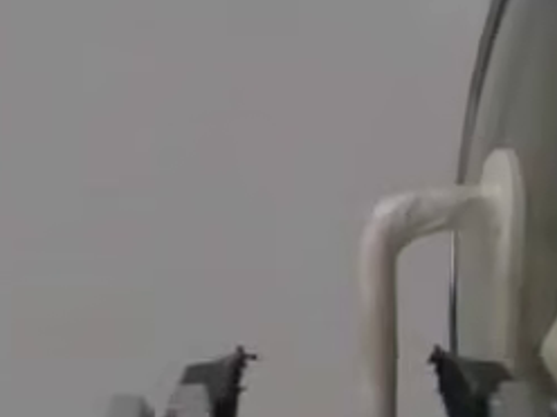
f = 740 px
Operator: I want to know how far pixel x=88, y=149 is from the camera.
A: 17.5 cm
B: 51.9 cm
C: 36.1 cm
D: 25.2 cm
Robot: B
Operator: I want to know how far pixel x=75, y=68 is from the camera.
A: 355.3 cm
B: 51.9 cm
C: 98.5 cm
D: 187.1 cm
Robot: B
Operator: I want to know how far pixel x=333, y=79 is from the camera.
A: 32.4 cm
B: 19.9 cm
C: 52.6 cm
D: 85.3 cm
Robot: C
Operator: I want to know how far pixel x=544, y=10 is from the camera.
A: 14.2 cm
B: 27.6 cm
Robot: B
Operator: I want to know how far pixel x=344, y=142 is from the camera.
A: 52.6 cm
B: 79.5 cm
Robot: A
Operator: I want to know how far pixel x=10, y=386 is from the camera.
A: 29.4 cm
B: 51.8 cm
Robot: B
